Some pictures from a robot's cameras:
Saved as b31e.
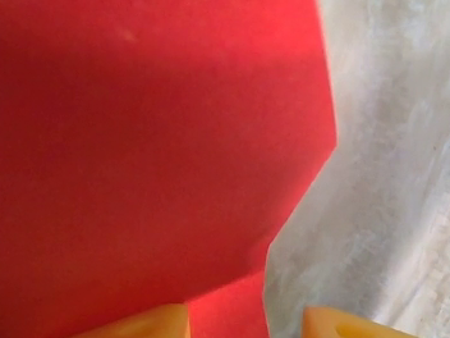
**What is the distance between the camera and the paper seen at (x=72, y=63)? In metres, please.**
0.066 metres

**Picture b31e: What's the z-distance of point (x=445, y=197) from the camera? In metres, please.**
0.243 metres

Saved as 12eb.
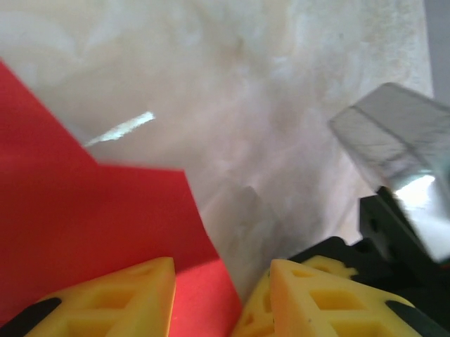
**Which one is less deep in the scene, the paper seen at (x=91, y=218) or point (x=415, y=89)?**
the paper seen at (x=91, y=218)

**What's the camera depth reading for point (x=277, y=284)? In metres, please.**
0.084 metres

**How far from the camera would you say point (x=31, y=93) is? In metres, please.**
0.075 metres

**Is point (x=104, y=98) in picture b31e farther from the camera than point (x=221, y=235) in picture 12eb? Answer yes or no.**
no

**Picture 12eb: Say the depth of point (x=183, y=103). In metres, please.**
0.109 metres

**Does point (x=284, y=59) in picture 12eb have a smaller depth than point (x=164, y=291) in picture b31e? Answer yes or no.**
no

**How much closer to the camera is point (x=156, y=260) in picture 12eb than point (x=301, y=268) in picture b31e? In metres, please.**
0.054 metres

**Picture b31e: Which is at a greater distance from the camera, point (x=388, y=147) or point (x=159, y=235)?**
point (x=388, y=147)

